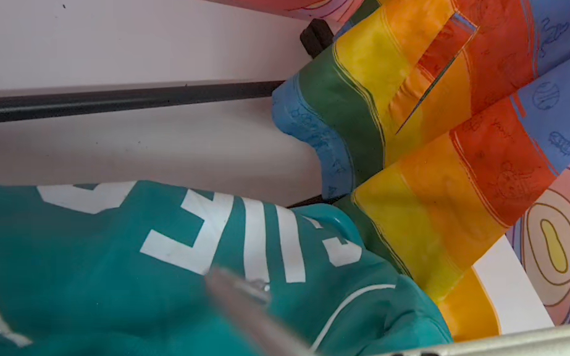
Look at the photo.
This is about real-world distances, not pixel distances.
the spot at pixel (471, 65) to the spot at pixel (562, 334) dist - 0.26 meters
farther from lens, the spot at pixel (140, 225) or the spot at pixel (514, 208) - the spot at pixel (514, 208)
farthest of the spot at pixel (562, 334) and the spot at pixel (311, 289) - the spot at pixel (311, 289)
depth at the spot at pixel (111, 124) - 0.47 meters
